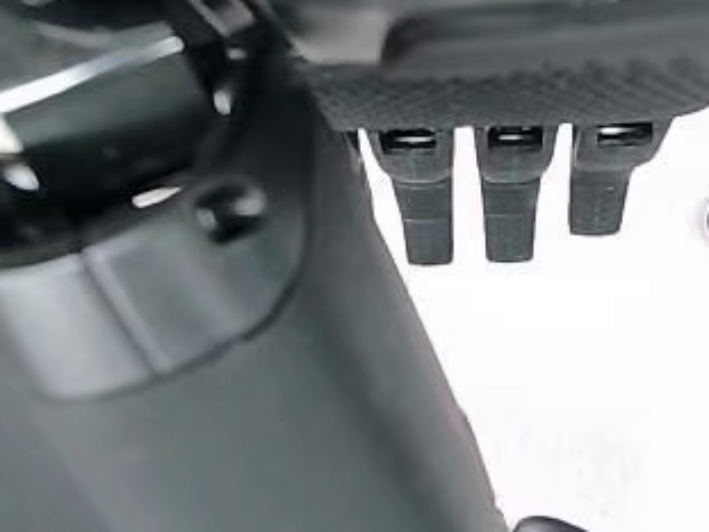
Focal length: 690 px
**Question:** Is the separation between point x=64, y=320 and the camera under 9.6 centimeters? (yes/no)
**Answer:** Yes

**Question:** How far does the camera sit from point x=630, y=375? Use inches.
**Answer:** 21.6 inches

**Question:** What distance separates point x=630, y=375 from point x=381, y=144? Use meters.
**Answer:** 0.478 meters

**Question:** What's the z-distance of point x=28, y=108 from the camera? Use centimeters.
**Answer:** 5.7 centimeters

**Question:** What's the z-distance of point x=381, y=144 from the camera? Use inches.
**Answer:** 5.7 inches

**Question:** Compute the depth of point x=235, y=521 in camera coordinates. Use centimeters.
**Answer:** 5.6 centimeters

